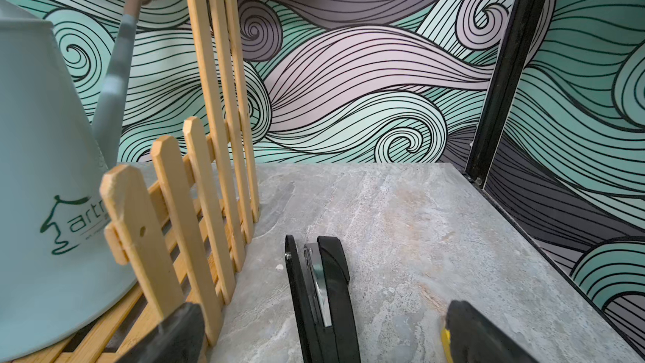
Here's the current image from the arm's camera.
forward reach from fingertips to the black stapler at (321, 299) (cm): 9
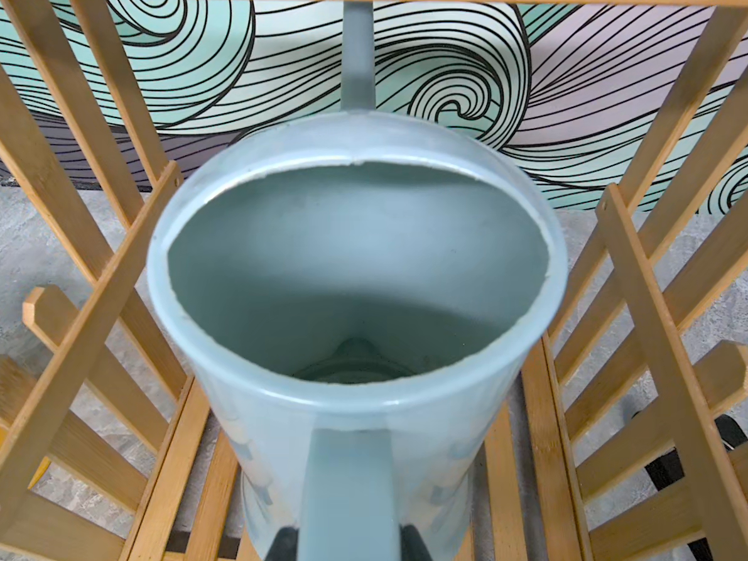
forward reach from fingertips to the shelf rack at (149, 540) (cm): 11
